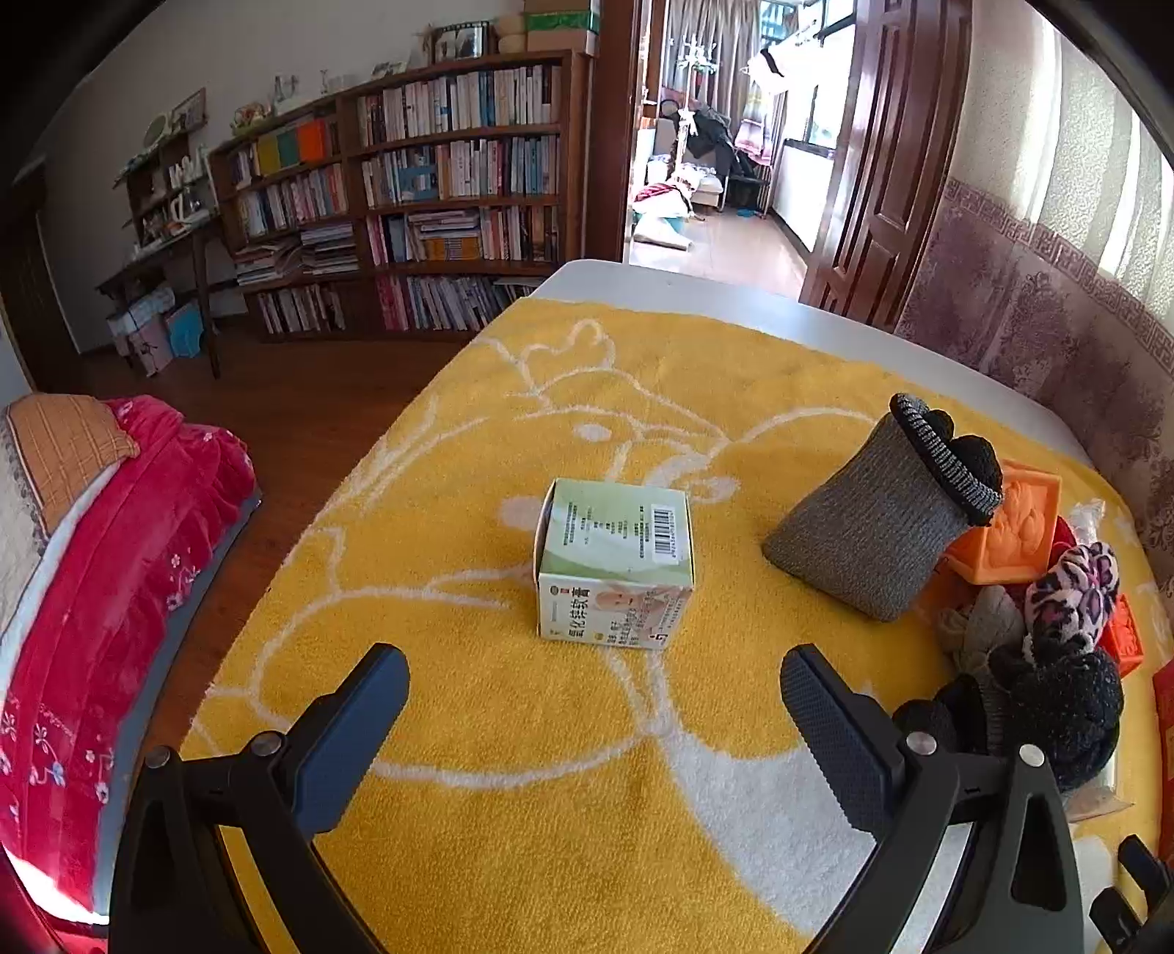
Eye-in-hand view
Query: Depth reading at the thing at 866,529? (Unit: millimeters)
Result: 163 millimeters
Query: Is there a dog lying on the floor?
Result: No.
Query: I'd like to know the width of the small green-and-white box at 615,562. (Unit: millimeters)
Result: 53 millimeters
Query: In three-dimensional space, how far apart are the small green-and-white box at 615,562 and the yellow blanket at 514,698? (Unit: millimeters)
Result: 64 millimeters
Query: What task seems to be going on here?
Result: The gripper seems to be getting ready to pick up an item from the table, probably the one directly in front of it.
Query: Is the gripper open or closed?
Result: It's open.
